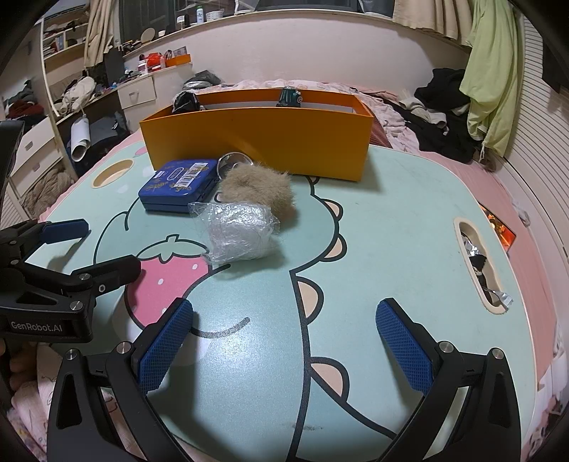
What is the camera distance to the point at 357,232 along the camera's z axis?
147 millimetres

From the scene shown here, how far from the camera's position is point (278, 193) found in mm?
135

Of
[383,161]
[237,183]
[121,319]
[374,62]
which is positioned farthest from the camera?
[374,62]

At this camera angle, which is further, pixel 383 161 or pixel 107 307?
pixel 383 161

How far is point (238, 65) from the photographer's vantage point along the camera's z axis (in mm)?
1002

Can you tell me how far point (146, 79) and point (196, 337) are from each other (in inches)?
55.13

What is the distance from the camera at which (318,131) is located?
157mm

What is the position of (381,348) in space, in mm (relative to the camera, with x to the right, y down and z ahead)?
(49, 55, 93)

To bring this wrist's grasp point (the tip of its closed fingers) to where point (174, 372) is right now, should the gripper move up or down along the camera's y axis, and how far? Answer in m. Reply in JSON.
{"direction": "down", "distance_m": 0.028}

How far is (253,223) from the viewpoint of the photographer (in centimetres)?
10.9

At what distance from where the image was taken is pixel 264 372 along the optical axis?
0.286ft

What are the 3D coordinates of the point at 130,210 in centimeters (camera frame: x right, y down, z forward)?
(-14.3, -2.7, 16.8)

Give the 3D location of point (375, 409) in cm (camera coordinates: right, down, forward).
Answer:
(4.2, 7.8, 7.1)

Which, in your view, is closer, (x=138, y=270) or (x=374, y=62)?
(x=138, y=270)

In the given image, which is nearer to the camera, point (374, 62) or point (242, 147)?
point (242, 147)

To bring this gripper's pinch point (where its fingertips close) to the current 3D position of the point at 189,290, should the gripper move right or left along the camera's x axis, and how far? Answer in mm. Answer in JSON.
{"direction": "left", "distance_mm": 55}

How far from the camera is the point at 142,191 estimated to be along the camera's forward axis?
0.152 metres

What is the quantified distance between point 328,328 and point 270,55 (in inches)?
54.71

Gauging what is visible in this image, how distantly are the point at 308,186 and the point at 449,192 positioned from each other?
0.165m

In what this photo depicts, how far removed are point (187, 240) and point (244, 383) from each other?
3.93 inches

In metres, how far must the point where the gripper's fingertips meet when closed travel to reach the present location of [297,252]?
0.030

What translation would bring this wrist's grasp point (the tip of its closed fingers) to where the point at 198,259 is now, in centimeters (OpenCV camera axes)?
(-5.5, -2.4, 0.1)

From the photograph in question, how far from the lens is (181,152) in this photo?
0.190 m

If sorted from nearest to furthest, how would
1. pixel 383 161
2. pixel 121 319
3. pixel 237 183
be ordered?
pixel 121 319
pixel 237 183
pixel 383 161

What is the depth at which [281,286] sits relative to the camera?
119 mm

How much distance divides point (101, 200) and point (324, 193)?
24.0cm

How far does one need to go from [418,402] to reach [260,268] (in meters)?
0.116
